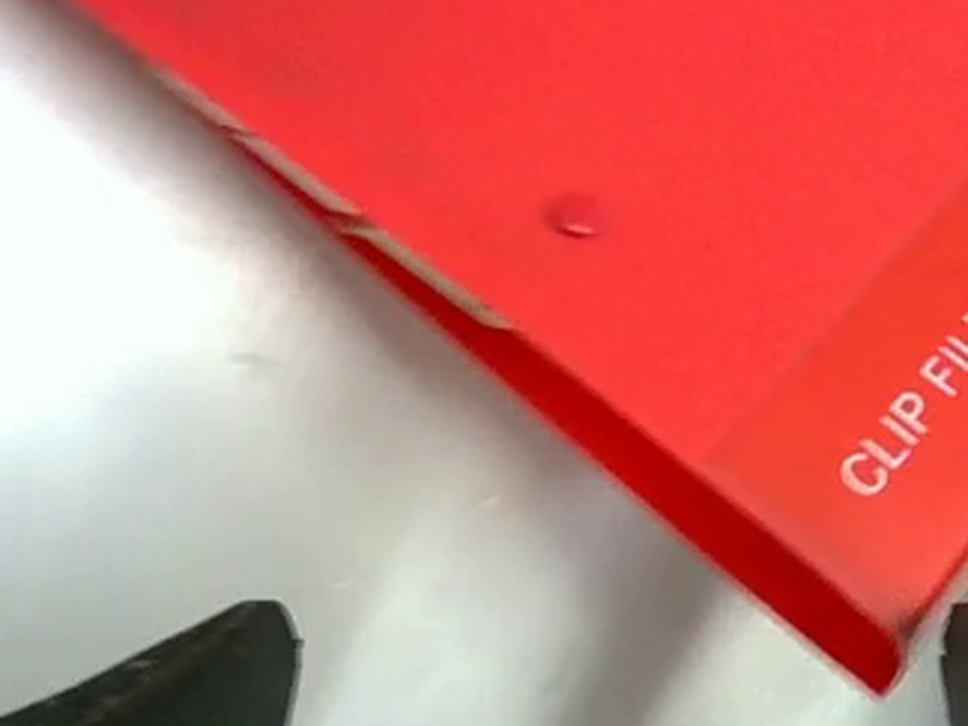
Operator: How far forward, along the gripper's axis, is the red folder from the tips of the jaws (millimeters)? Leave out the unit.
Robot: 75
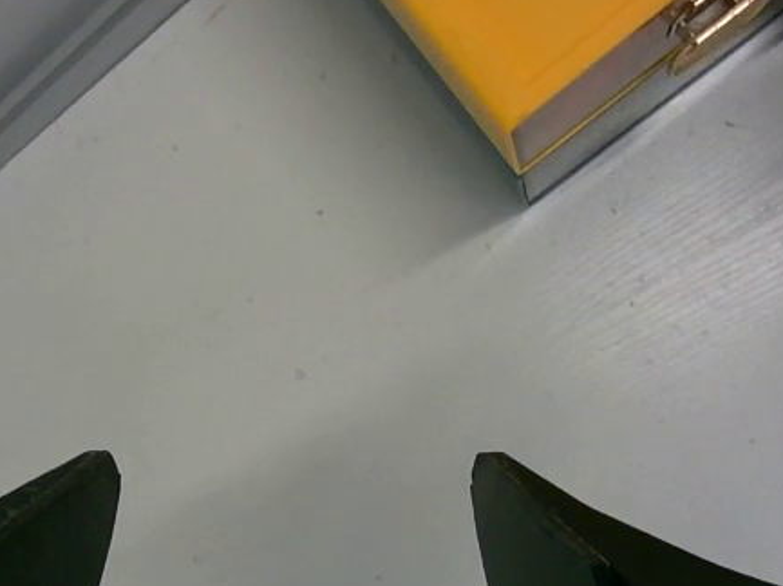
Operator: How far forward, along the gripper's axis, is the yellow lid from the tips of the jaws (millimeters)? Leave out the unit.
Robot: 168
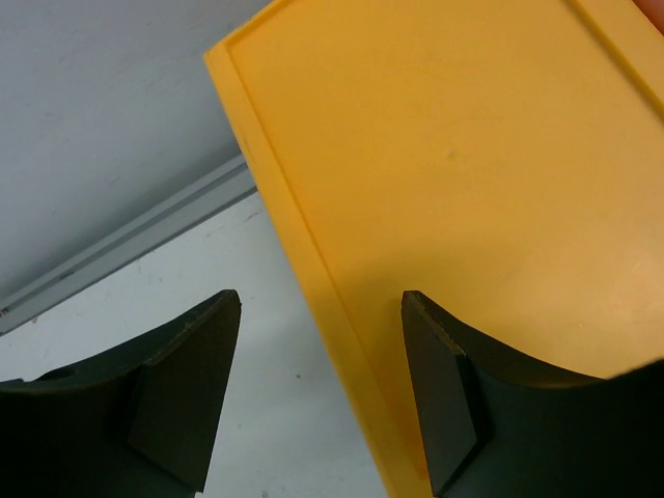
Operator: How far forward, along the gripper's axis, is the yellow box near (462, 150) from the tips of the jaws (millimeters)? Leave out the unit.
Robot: 48
